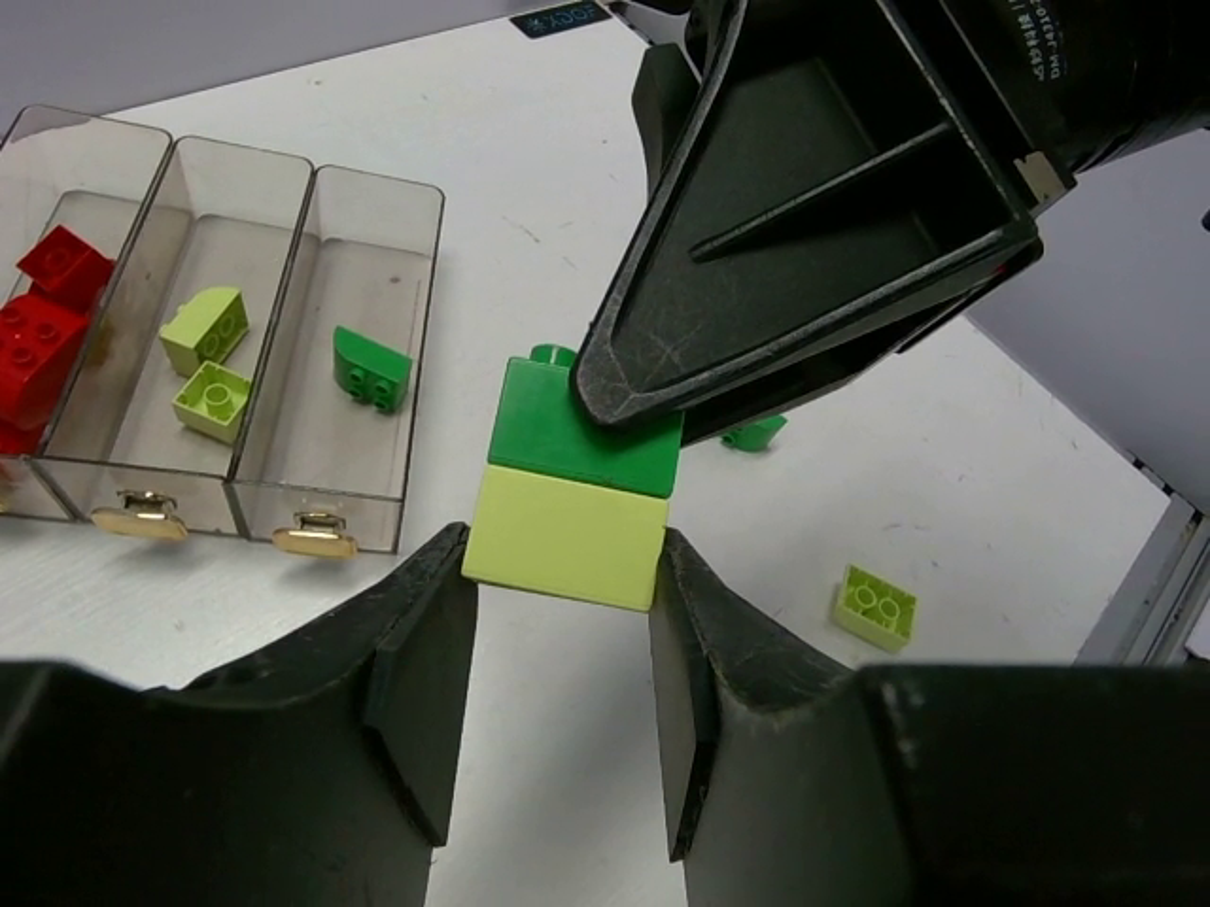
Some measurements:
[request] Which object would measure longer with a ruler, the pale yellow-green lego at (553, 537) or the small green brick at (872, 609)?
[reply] the small green brick
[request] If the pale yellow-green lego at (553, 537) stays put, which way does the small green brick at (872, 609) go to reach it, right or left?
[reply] left
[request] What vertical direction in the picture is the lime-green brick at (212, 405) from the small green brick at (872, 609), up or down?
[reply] up
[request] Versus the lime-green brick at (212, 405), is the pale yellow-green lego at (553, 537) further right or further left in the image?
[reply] right
